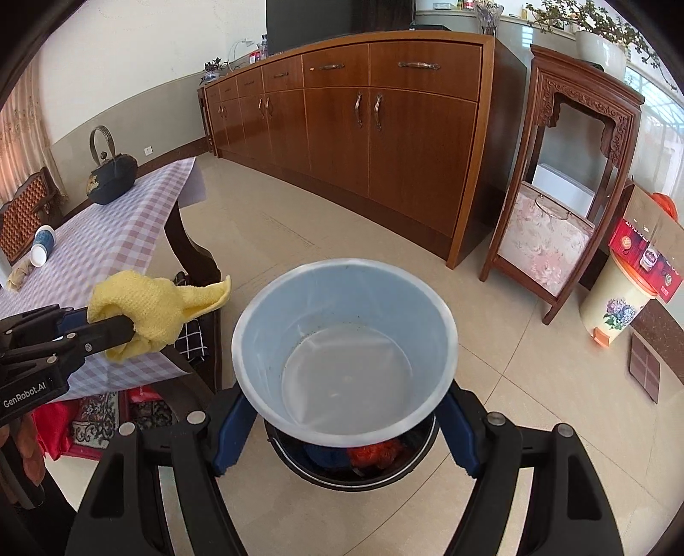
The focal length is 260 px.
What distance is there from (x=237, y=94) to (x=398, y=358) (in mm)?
1882

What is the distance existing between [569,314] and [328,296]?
100.0 centimetres

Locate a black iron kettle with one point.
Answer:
[111, 175]

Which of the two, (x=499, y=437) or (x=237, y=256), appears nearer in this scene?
(x=499, y=437)

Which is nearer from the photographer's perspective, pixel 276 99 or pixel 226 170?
pixel 276 99

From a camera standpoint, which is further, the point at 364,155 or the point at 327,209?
the point at 327,209

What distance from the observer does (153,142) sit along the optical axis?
181.8 centimetres

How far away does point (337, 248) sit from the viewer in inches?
37.39

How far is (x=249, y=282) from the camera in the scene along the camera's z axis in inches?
33.49

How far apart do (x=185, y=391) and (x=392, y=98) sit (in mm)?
923

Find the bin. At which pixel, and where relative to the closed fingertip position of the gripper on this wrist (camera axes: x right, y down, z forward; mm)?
(354, 466), offset (15, 255, 249)

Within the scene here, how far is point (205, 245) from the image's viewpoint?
1.027 m

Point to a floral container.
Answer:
(616, 303)

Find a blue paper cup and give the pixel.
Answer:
(43, 245)

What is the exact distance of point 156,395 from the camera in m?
0.442

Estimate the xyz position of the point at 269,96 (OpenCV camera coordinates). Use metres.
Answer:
(-0.392, -1.036, 1.037)

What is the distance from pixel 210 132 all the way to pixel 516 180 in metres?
2.514

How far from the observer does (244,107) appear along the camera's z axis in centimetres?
126.7

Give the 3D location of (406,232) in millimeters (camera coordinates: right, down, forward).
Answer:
(232, -234, 954)

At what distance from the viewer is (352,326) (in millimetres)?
142

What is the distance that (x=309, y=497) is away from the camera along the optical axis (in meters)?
0.417
